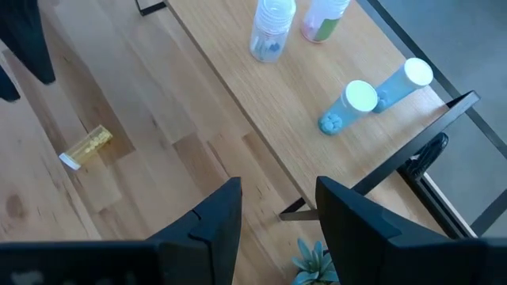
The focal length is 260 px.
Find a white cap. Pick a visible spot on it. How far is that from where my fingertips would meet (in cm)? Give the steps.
Where the fingertips would meet: at (283, 186), depth ≈ 10.9 cm
White cap: at (417, 70), depth ≈ 21.4 cm
Ahead = object depth - fingertip depth = 21.4 - 10.9 = 10.5 cm
Right of the fingertips ≈ 12.3 cm
Down from the fingertips ≈ -7.9 cm
Straight-line distance = √(ahead² + right² + down²) = √(10.5² + 12.3² + (-7.9)²) = 18.0 cm
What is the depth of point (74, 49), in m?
0.39
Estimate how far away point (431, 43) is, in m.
1.66
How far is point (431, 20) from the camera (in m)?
1.72
